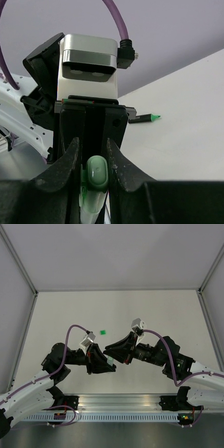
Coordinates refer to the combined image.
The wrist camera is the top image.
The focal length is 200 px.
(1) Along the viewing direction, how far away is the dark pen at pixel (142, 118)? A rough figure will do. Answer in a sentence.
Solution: The distance from the camera to the dark pen at pixel (142, 118) is 629 mm.
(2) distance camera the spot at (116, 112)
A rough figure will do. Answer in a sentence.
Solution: From the look of it, the spot at (116, 112) is 177 mm from the camera.
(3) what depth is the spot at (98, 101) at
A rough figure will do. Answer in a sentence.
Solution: In camera coordinates, the spot at (98, 101) has a depth of 191 mm.
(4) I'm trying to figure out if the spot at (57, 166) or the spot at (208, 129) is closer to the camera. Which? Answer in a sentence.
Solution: Of the two, the spot at (57, 166) and the spot at (208, 129), the one nearest the camera is the spot at (57, 166).
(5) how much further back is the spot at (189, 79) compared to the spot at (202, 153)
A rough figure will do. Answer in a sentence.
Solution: Behind the spot at (202, 153), at a greater camera distance, sits the spot at (189, 79), by 208 mm.
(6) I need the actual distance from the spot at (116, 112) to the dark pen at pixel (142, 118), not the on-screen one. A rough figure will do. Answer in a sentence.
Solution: A string stretched from the spot at (116, 112) to the dark pen at pixel (142, 118) would measure 462 mm.
